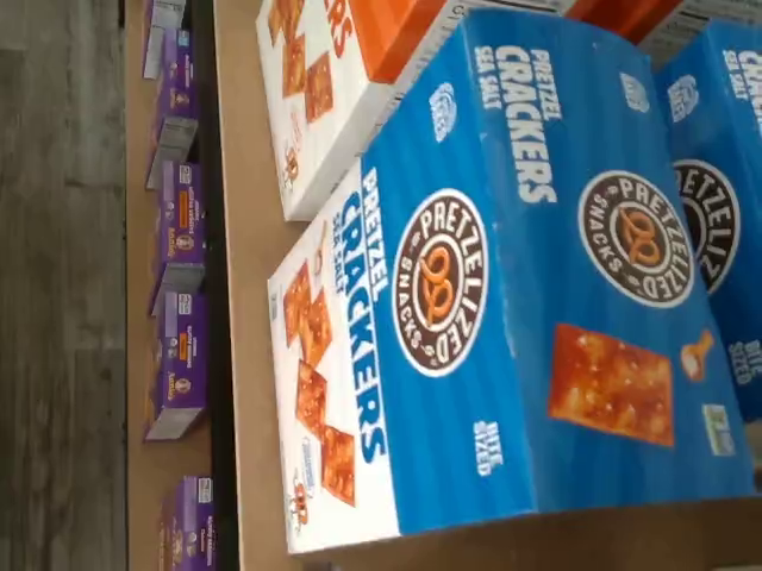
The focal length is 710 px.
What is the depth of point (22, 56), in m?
1.18
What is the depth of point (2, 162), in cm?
110.0
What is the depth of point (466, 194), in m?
0.21
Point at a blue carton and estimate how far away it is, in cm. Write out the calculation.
Location: (498, 347)
Opposite edges: (458, 29), (521, 513)
Size in pixels = √((521 − 458)² + (513 − 29)²) = 488 px
Real size ≈ 13.9 cm
Depth = focal length × real size ÷ size in pixels = 710 × 13.9 ÷ 488 = 20.2 cm
